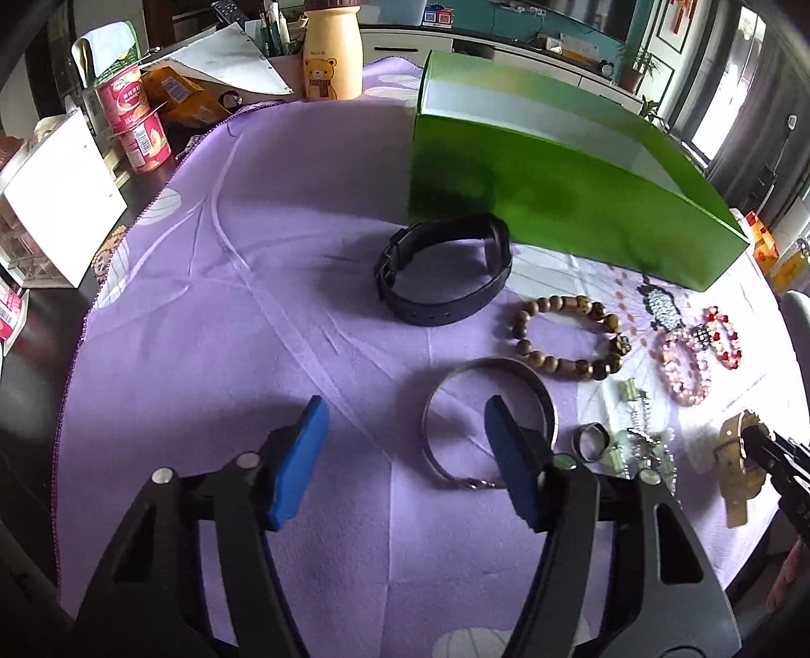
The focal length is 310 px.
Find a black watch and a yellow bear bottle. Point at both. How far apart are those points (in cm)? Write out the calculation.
Black watch: pixel (409, 241), depth ~ 15.5 cm
Yellow bear bottle: pixel (333, 78), depth ~ 26.3 cm
Offset in the image plane ~ 24.4 cm
Depth offset = 26.3 - 15.5 = 10.8 cm
Total distance = sqrt(offset in the image plane**2 + depth offset**2) = sqrt(24.4**2 + 10.8**2) = 26.7 cm
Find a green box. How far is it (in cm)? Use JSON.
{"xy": [580, 176], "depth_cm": 13.0}
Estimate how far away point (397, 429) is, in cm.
12.2
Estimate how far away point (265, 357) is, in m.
0.133
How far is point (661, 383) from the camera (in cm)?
14.0
